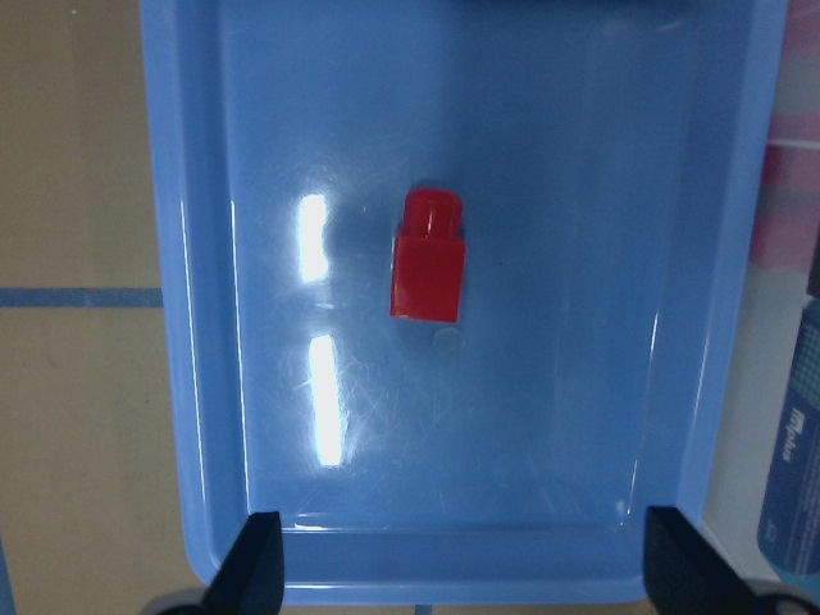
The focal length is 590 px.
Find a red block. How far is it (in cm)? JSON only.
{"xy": [428, 255], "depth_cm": 26.5}
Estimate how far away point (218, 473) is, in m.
0.301
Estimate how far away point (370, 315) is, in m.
0.302
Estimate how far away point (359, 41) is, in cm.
26.6
